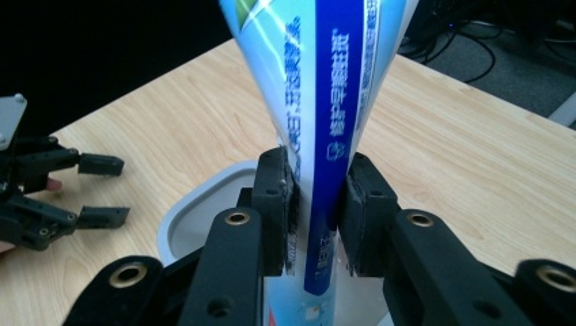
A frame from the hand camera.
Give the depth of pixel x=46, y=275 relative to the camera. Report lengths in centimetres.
26.3 centimetres.
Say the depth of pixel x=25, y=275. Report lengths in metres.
0.264 metres.
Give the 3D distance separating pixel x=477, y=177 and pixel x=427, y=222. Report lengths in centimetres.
25.8 centimetres.
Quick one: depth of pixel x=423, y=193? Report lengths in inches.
10.9 inches.
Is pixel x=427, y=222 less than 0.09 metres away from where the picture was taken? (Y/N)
Y.
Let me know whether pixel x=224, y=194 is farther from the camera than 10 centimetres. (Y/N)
Y.
